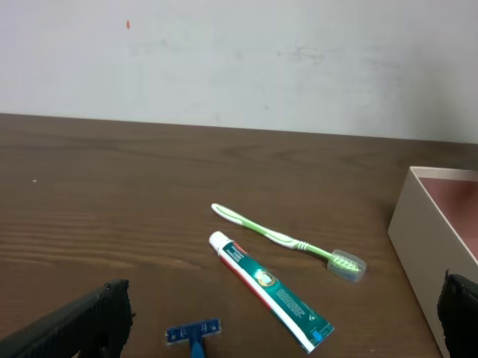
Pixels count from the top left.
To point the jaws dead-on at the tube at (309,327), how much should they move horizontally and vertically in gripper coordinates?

To line the gripper up with the tube at (309,327) in its own frame, it should move 2.6 cm right and 15.4 cm down.

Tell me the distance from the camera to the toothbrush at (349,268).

The distance from the camera to the toothbrush is 31.6 cm.

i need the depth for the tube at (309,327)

The distance from the camera to the tube at (309,327) comes out to 26.5 cm.

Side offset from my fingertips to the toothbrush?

To be in line with the toothbrush, the fingertips should slide 7.0 cm right.

